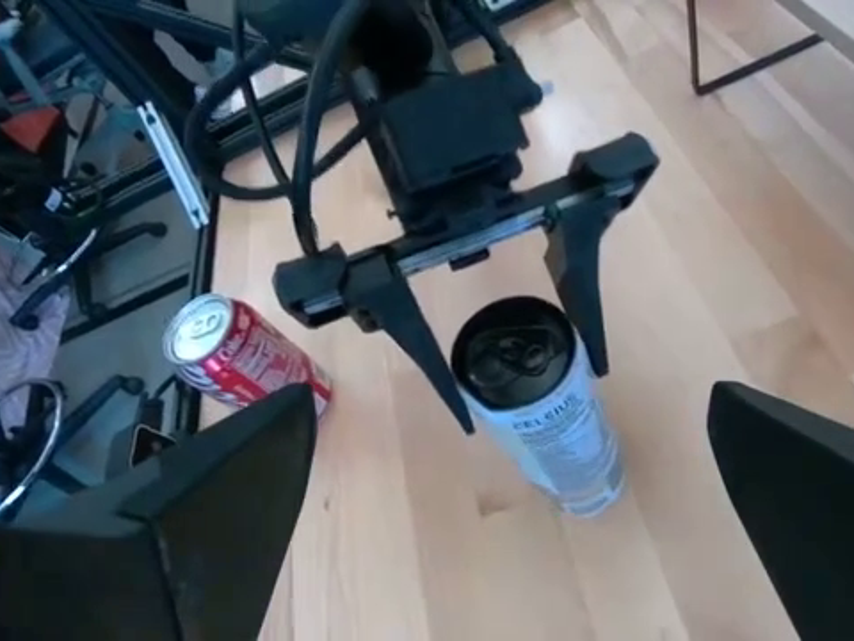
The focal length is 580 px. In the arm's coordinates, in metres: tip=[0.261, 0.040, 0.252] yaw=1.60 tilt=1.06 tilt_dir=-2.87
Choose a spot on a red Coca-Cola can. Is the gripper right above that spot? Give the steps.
Red Coca-Cola can: at (237, 358)
Going straight down, the gripper lands at: (676, 636)
Gap right in the picture ≈ -0.229 m
Gap up in the picture ≈ 0.157 m
Picture right, in the arm's axes = (cos(yaw), sin(yaw)) = (cos(1.60), sin(1.60)) = (-0.029, 1.000)
Picture up, in the arm's axes = (-sin(yaw), cos(yaw)) = (-1.000, -0.029)
Move = gap right · picture right + gap up · picture up = -0.229 · (-0.029, 1.000) + 0.157 · (-1.000, -0.029) = (-0.150, -0.234) m
New position = tip + move = (0.261, 0.040) + (-0.150, -0.234) = (0.111, -0.194) m
Length of the move = √((-0.150)² + (-0.234)²) = 0.278 m
Lined up (within 0.02 m)? 0.278 ≥ 0.02, so no
